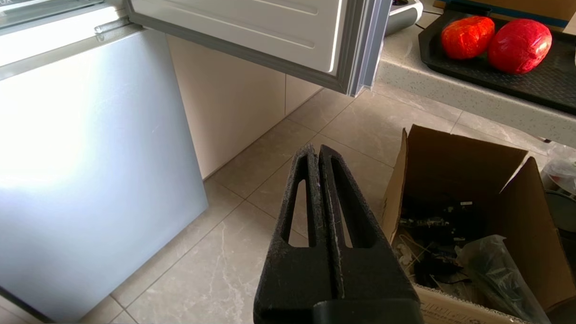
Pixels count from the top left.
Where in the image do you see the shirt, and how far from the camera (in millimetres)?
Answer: Shirt not found
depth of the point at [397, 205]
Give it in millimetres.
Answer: 908 mm
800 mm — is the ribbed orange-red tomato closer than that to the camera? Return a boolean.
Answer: True
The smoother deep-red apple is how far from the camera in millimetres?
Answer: 475 mm
